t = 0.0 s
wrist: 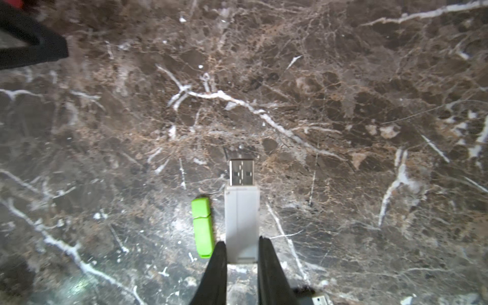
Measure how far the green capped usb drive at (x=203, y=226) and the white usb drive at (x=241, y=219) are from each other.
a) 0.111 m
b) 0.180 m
a
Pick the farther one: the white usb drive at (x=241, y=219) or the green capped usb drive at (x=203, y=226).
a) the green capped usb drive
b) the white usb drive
a
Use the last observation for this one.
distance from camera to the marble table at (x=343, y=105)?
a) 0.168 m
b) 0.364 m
a
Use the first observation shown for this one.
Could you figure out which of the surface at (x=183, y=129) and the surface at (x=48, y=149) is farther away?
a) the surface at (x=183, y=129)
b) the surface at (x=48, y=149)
b
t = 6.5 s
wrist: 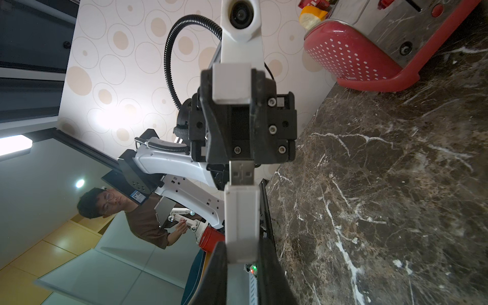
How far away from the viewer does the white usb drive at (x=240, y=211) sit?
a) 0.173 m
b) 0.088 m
b
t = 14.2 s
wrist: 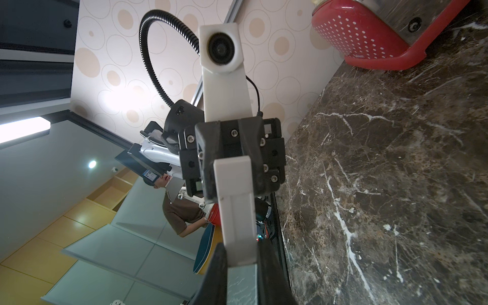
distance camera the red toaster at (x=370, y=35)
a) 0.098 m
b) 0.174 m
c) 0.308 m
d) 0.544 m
c
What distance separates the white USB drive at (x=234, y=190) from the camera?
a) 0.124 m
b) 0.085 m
b
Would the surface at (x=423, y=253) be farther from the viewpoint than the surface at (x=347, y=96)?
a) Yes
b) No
b
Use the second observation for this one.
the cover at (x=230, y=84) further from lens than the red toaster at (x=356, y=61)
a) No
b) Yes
a
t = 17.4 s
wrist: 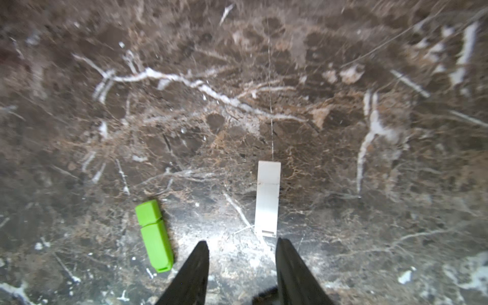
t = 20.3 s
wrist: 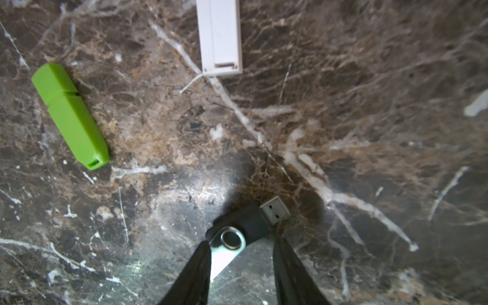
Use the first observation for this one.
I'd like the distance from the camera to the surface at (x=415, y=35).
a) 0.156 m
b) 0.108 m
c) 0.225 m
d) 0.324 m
a
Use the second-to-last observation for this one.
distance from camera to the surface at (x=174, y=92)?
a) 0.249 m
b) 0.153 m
b
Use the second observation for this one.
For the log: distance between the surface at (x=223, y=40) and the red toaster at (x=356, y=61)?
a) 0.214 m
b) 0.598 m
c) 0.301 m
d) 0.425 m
c
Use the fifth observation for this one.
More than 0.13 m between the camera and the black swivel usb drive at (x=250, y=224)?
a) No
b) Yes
a
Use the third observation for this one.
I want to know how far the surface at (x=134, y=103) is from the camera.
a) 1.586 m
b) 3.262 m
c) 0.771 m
c
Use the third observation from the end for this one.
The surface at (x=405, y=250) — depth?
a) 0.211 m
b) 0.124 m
a
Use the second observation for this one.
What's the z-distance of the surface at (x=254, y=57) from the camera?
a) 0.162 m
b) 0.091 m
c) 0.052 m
a
